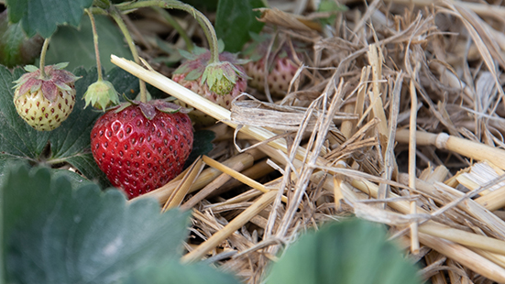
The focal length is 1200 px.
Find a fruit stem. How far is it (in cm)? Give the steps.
Position in the image: (129, 46)
Endpoints: (115, 7), (147, 100)
Size in pixels = sqrt((147 - 115)^2 + (100 - 7)^2) = 98 px
Physical size: about 3.2 cm
Distance from the camera = focal length * physical size / size in pixels = 1200 * 3.2 / 98 = 39.2 cm
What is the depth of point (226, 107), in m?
0.40
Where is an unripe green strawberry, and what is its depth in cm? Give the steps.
Position in the image: (213, 76)
Endpoints: (180, 65), (245, 87)
Size in pixels = sqrt((245 - 180)^2 + (87 - 65)^2) = 69 px
Physical size: about 2.3 cm
Distance from the camera = focal length * physical size / size in pixels = 1200 * 2.3 / 69 = 40.0 cm
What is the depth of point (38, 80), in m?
0.38
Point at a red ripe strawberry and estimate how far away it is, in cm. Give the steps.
Position in the image: (142, 145)
Endpoints: (96, 162), (192, 124)
Size in pixels = sqrt((192 - 96)^2 + (162 - 124)^2) = 103 px
Physical size: about 3.3 cm
Distance from the camera = focal length * physical size / size in pixels = 1200 * 3.3 / 103 = 38.4 cm
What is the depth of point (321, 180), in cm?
38.6
